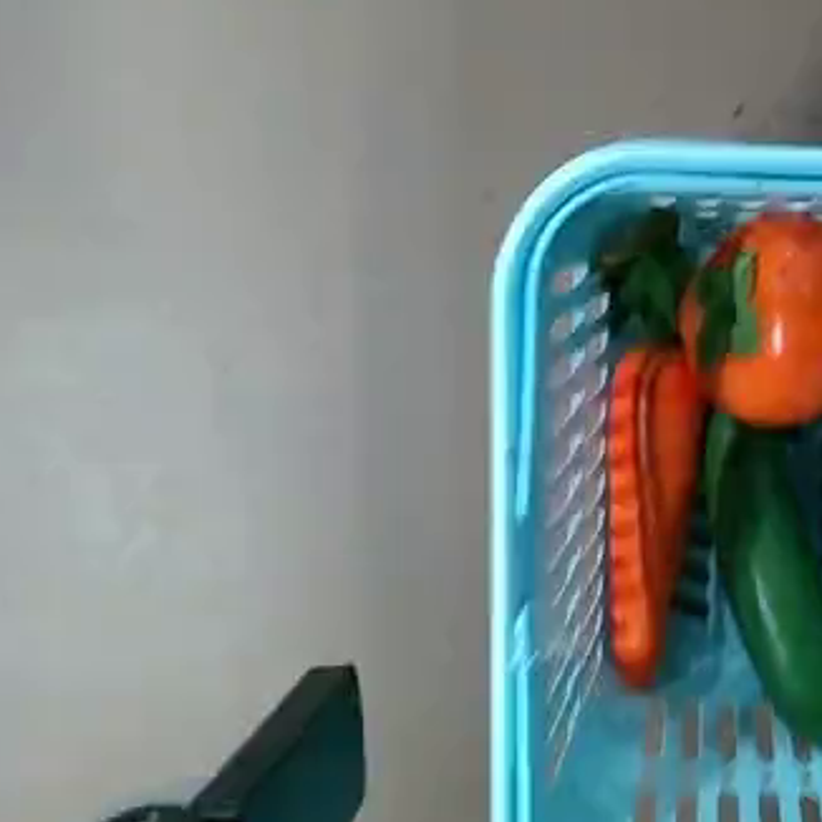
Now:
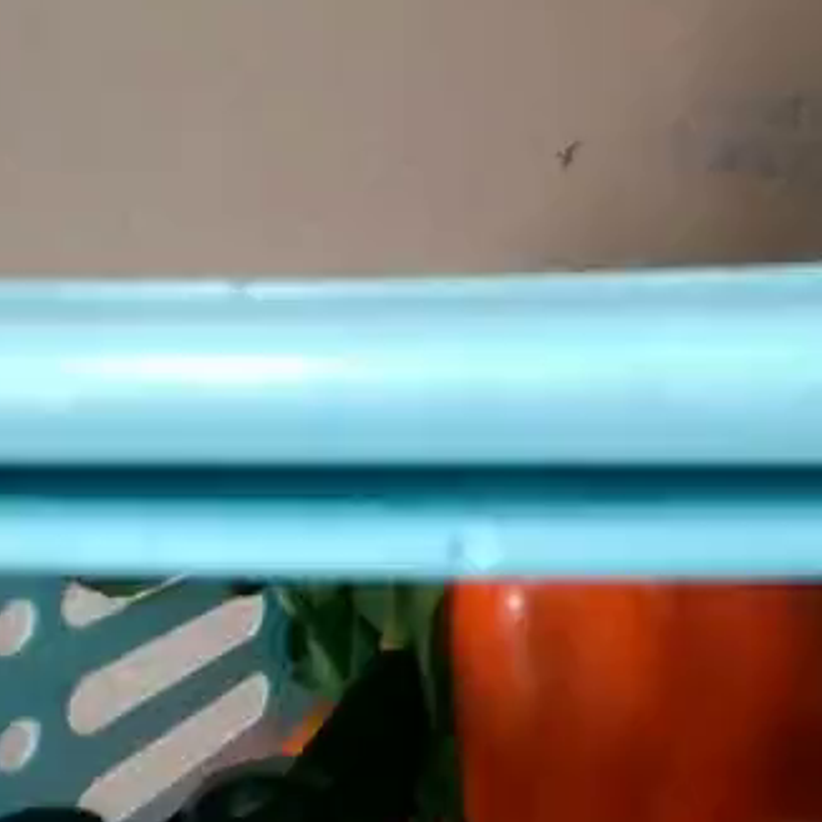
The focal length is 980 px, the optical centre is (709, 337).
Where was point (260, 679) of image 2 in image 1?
[606, 333]
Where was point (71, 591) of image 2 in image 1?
[586, 269]
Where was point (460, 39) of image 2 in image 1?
[696, 59]
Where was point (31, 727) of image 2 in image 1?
[580, 313]
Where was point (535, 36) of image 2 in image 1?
[730, 60]
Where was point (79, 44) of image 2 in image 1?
[517, 49]
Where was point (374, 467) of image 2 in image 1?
out of view
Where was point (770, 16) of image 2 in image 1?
out of view
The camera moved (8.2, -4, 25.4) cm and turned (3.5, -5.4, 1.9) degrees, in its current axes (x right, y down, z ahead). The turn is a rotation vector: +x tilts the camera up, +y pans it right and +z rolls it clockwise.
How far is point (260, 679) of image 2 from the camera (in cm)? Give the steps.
In image 1: (606, 333)
Lens distortion: small
Without the rotation = (606, 333) rotated by (-3.5, 5.4, -1.9) degrees = (700, 395)
Disparity in x = 700 − 260 = 440 px
Pixels from centre = 700 − 709 = -9 px
Depth = (focal length × move right − pixels from centre × move ahead) / disparity = (980 × 8.2 − (-9) × 25.4) / 440 = (8036 − (-228.6)) / 440 = 8264.6 / 440 = 18.8 cm
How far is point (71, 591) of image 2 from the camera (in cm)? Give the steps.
In image 1: (586, 269)
Lens distortion: small
Without the rotation = (586, 269) rotated by (-3.5, 5.4, -1.9) degrees = (678, 332)
Disparity in x = 678 − 71 = 607 px
Pixels from centre = 678 − 709 = -31 px
Depth = (focal length × move right − pixels from centre × move ahead) / disparity = (980 × 8.2 − (-31) × 25.4) / 607 = (8036 − (-787.4)) / 607 = 8823.4 / 607 = 14.5 cm
